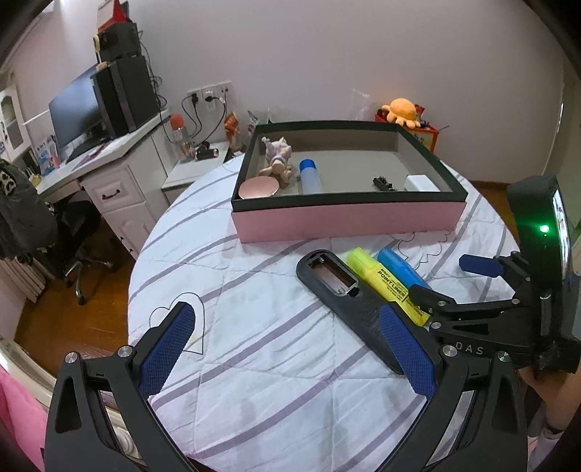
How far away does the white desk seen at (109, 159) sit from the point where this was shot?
Close to 60.8 cm.
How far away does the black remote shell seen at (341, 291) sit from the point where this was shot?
Close to 19.0 cm.
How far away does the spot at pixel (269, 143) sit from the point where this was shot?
Close to 30.5 cm.
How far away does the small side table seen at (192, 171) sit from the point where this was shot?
Close to 96.5 cm.
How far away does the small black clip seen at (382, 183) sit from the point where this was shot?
Close to 28.5 cm.
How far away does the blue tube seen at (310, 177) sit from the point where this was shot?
Close to 28.1 cm.
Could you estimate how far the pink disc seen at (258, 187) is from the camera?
The camera is 23.3 cm from the pink disc seen at (258, 187).
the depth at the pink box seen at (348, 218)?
Estimated at 22.8 cm.
